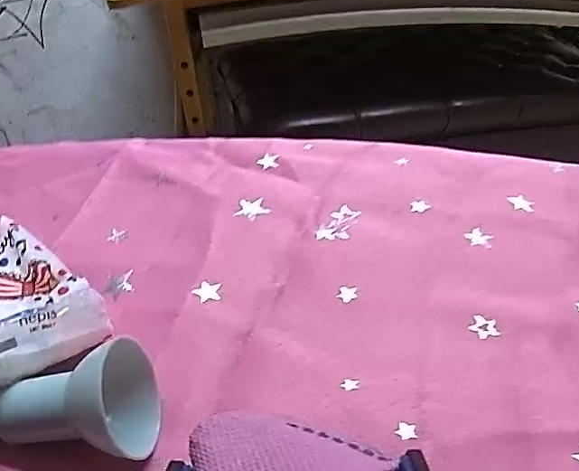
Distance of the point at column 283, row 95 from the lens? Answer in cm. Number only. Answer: 97.8
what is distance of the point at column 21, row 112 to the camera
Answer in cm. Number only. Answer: 139.4
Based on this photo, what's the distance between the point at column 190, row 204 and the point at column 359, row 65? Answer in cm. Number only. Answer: 90.1
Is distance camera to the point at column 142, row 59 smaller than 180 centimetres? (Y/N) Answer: Y
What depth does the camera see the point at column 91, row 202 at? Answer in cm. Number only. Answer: 25.1
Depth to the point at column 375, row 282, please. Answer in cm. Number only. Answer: 19.2
